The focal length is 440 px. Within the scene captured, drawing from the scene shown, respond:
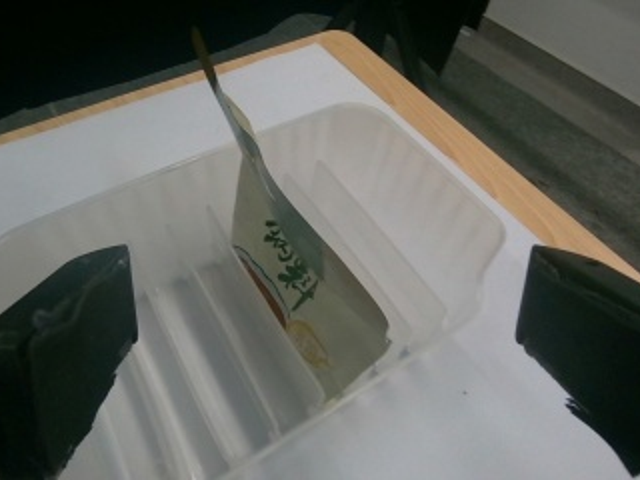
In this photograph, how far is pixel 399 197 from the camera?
279 millimetres

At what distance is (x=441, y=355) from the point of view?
0.917 ft

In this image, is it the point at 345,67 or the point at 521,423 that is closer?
the point at 521,423

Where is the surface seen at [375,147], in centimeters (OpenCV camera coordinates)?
(3.4, -5.9, 28.1)

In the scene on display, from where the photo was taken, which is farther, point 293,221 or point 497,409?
point 497,409

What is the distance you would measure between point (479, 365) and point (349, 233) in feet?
0.381

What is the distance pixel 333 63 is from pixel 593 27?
1.357 meters

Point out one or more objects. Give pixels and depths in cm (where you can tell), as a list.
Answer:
- tray (467, 235): 24.8 cm
- packet (291, 261)

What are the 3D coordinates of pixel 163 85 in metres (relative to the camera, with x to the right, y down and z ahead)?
(-0.164, -0.161, 0.440)

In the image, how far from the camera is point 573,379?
0.082 meters

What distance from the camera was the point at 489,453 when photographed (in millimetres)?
249

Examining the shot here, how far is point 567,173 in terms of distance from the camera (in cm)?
132.9

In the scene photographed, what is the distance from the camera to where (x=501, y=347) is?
0.287 meters

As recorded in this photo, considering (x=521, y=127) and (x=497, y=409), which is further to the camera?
(x=521, y=127)

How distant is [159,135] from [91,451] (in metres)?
0.257

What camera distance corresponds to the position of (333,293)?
18.5 cm

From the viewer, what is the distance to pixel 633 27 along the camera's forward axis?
133.4cm

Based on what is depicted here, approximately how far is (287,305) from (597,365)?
6.15 inches
